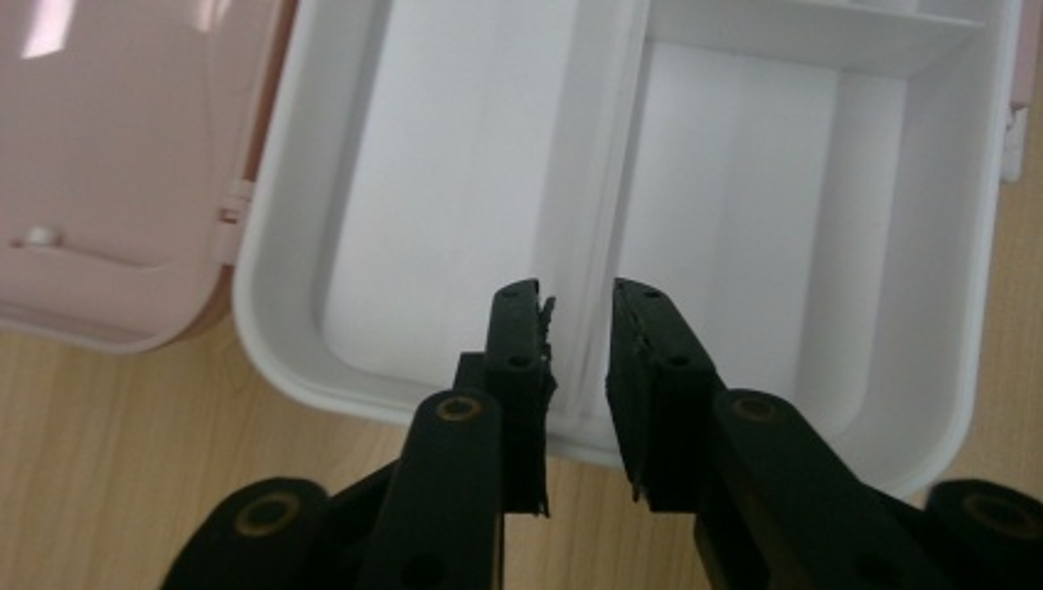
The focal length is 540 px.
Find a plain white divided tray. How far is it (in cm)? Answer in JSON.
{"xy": [726, 151], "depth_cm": 14.2}
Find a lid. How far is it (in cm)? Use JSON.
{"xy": [136, 87], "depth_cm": 16.6}
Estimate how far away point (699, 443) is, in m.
0.08
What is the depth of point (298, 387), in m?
0.12
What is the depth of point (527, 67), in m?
0.14
